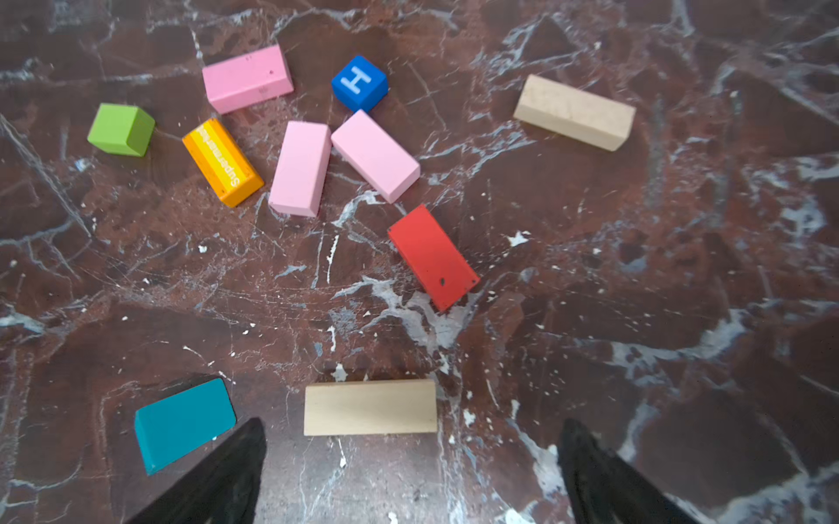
(1) Tell me the sideways distance I'd have to cover to line up with the tan block. (in centimeters)
Solution: 2 to the left
(2) Forward gap along the gripper's pointing direction between gripper tips and the tan block (centimeters)? Digits only.
Solution: 5
